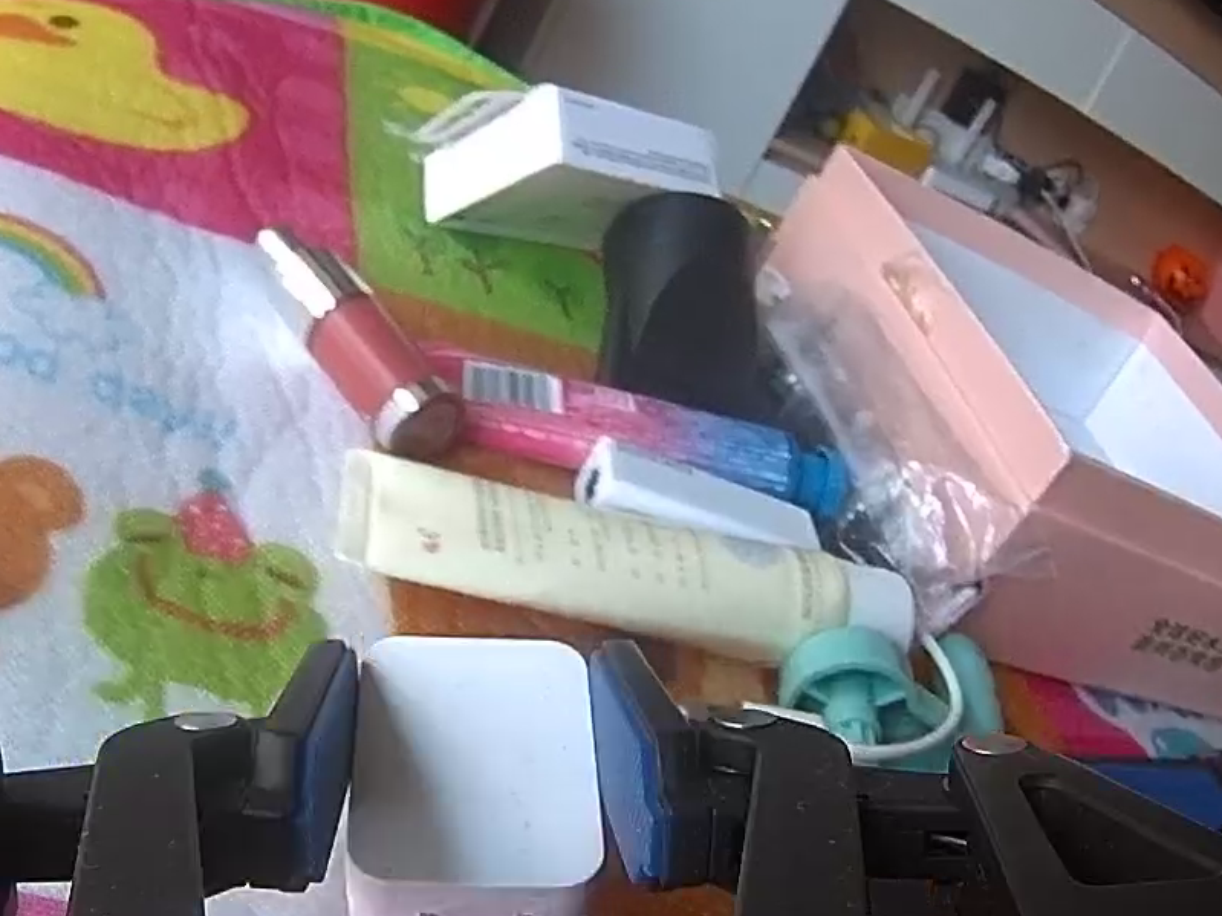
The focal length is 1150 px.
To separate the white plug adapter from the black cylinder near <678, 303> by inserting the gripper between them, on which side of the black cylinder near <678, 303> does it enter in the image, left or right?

left

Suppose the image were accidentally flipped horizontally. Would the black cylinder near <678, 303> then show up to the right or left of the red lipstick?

left

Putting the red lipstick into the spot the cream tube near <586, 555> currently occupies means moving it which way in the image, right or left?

right

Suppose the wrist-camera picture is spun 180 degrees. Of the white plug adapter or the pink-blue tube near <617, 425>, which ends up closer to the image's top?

the white plug adapter

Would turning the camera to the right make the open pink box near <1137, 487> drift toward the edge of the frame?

no

